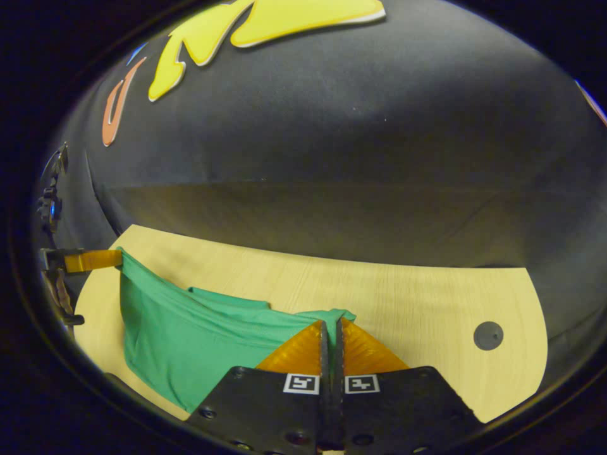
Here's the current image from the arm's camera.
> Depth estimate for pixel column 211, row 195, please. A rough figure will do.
Roughly 270 millimeters.
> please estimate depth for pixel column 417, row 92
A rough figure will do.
Roughly 101 millimeters.
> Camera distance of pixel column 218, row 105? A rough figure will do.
Roughly 164 millimeters.
